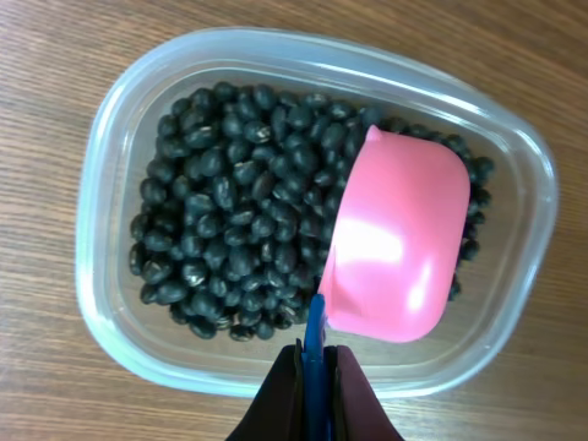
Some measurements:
(1) How far does pixel column 243, row 43 lie from the point of view of this shot? Measure in metres.
Solution: 0.112 metres
(2) Is pixel column 16, row 143 set back farther from the camera than pixel column 577, row 366? Reply YES or NO.
Solution: NO
(3) Compute the depth of pixel column 110, row 252 in camera coordinates. Measure in metres.
Solution: 0.125 metres
(4) need distance pixel column 263, row 347 to pixel column 243, row 43
Measure in metres.
Solution: 0.164 metres
